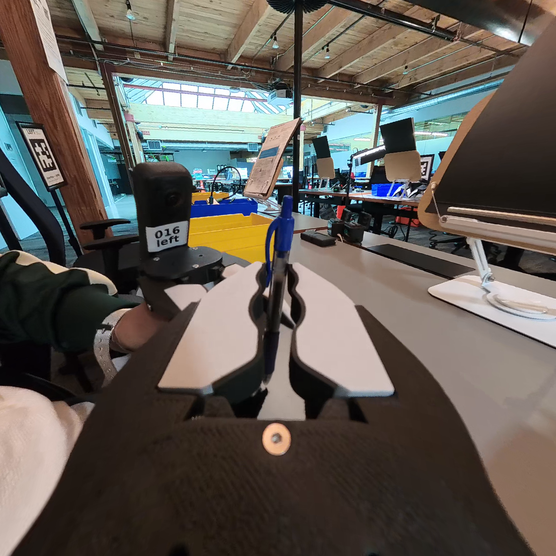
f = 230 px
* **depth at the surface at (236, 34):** 4.4 metres.
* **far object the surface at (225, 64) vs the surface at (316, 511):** The surface at (225, 64).
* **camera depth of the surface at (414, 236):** 3.7 metres.
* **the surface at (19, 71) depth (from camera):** 1.2 metres.
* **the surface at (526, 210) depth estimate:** 0.3 metres.
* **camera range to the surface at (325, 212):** 3.8 metres.
